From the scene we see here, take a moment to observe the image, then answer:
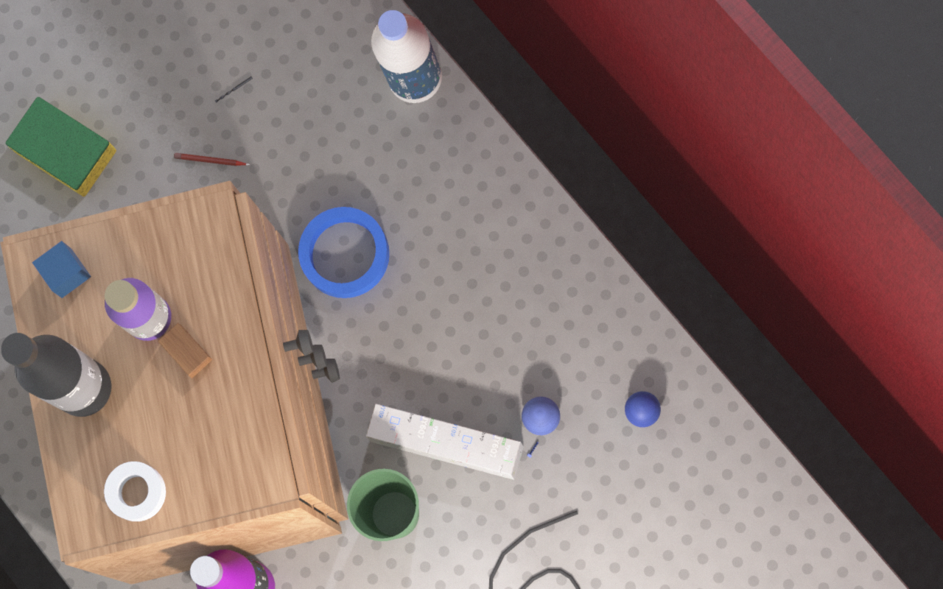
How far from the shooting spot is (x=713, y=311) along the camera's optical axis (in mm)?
3217

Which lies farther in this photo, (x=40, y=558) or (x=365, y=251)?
(x=40, y=558)

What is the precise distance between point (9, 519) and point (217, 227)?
1.033 metres

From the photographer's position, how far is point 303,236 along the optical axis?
2.630m

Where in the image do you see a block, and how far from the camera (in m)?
[185, 350], 2.341 m

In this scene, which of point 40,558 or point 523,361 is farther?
point 40,558

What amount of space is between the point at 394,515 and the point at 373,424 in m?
0.106

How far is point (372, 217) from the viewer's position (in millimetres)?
2626

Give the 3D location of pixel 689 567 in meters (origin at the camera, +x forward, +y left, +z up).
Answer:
(2.539, -0.238, -0.298)

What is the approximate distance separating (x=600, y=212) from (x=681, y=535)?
2.654 feet

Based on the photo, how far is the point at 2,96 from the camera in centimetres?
272.4

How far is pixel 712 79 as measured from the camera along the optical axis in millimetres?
2298

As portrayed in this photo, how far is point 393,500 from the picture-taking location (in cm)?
258.2

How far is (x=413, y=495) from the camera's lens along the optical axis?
8.233 feet

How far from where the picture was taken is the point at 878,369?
263.9cm

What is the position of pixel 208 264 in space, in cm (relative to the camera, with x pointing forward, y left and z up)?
(237.4, 26.8, 3.0)

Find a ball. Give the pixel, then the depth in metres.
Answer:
[642,408], 2.538 metres

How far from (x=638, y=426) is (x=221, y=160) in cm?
57.0
